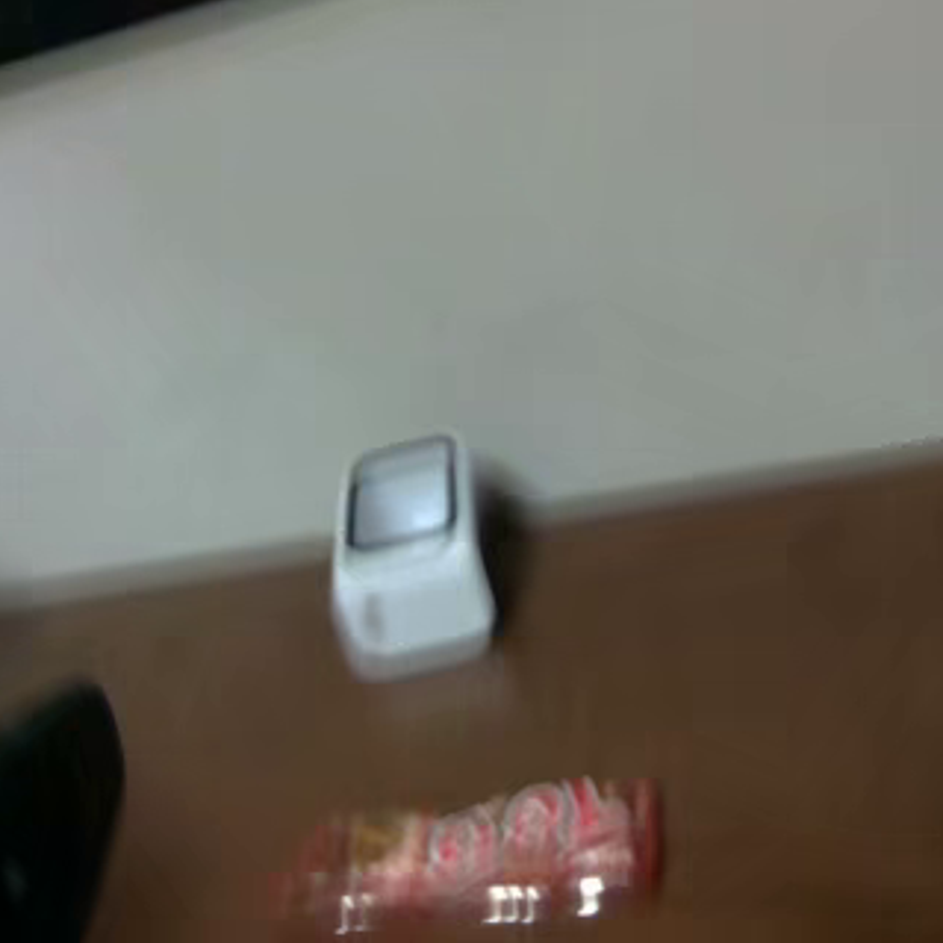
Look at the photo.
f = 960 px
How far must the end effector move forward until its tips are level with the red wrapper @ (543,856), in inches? 8.2 in
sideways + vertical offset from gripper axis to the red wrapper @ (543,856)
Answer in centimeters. 2.0 cm left, then 25.8 cm down
